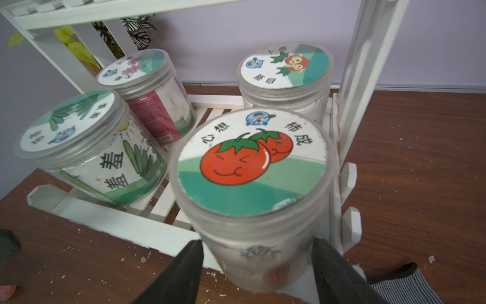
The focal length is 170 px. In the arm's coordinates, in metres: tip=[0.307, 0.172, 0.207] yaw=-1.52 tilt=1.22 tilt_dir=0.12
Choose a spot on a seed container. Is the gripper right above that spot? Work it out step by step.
Seed container: at (250, 163)
Going straight down, the gripper lands at: (281, 295)
Error right in the image ~ 0.002 m
Error up in the image ~ 0.023 m
Image right, in the arm's axes = (cos(yaw), sin(yaw)) = (cos(-1.52), sin(-1.52)) = (0.051, -0.999)
Image up, in the arm's axes = (-sin(yaw), cos(yaw)) = (0.999, 0.051)
Move = error right * image right + error up * image up = 0.002 * (0.051, -0.999) + 0.023 * (0.999, 0.051) = (0.023, -0.001) m
Target = tip + move = (0.307, 0.172) + (0.023, -0.001) = (0.330, 0.171) m
Length of the move = sqrt(0.023**2 + (-0.001)**2) = 0.023 m
Lined up (within 0.02 m)? 0.023 >= 0.02, so no
